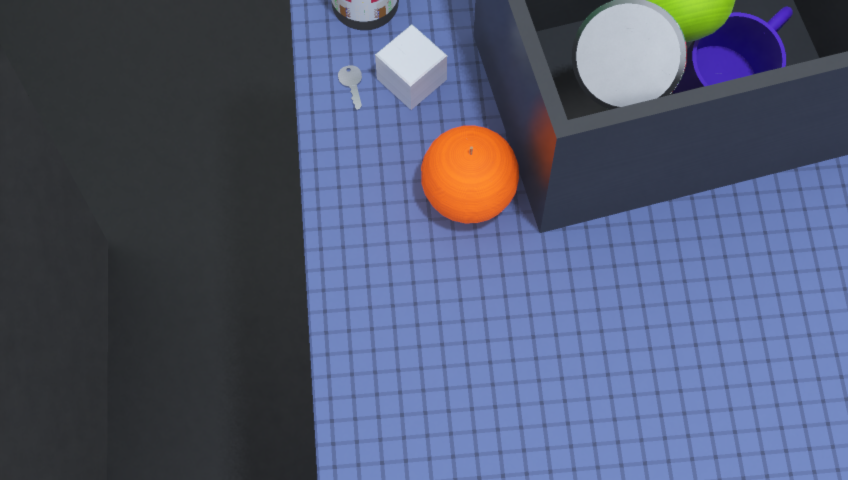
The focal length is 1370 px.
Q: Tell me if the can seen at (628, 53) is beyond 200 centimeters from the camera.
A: no
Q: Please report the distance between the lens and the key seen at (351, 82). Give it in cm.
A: 120.1 centimeters
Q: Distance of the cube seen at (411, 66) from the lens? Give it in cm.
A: 116.1 centimeters
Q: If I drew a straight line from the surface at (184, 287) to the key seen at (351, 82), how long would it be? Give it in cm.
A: 78.5 centimeters
